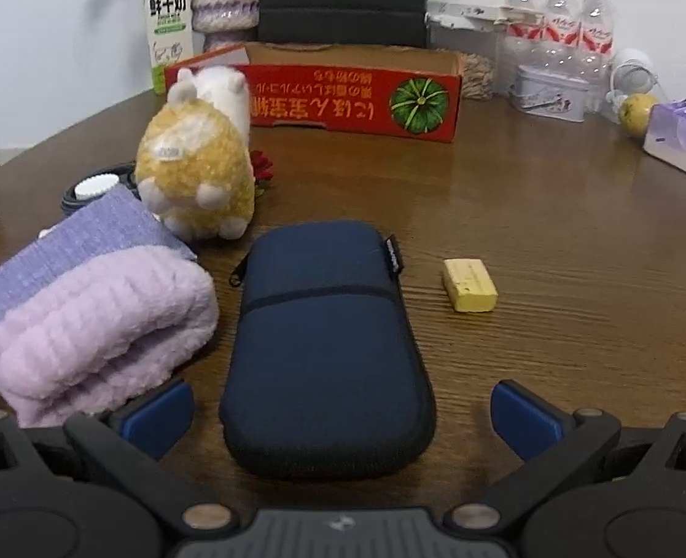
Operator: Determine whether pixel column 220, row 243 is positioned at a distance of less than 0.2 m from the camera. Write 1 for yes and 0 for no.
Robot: 0
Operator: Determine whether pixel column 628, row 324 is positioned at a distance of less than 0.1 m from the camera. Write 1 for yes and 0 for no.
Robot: 0
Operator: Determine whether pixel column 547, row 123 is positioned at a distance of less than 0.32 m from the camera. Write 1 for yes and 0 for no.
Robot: 0
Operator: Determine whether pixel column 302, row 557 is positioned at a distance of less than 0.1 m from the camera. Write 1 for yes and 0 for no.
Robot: 1
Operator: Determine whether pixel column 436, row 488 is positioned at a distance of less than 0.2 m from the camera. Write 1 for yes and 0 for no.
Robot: 1
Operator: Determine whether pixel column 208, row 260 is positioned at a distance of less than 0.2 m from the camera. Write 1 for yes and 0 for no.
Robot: 0
